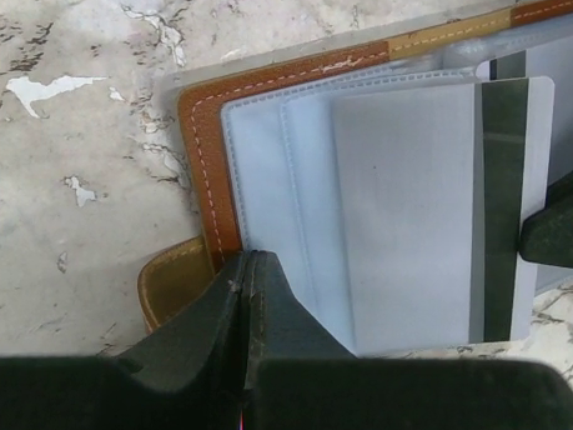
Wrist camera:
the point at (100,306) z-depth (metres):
0.14
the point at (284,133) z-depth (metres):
0.14
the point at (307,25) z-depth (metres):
0.14
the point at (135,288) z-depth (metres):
0.15
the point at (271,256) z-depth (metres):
0.14
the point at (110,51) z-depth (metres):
0.12
